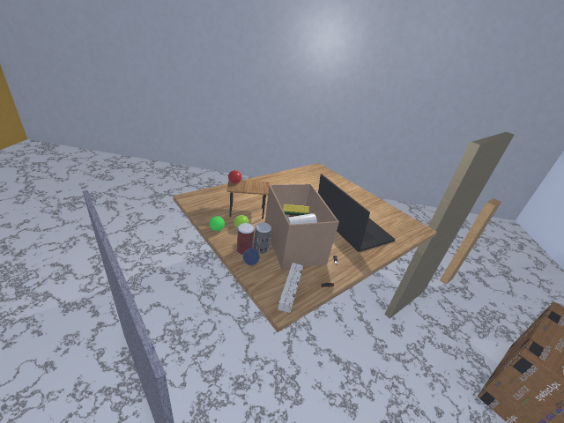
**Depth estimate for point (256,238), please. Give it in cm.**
119

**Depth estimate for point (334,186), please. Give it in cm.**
135

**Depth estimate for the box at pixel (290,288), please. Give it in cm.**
104

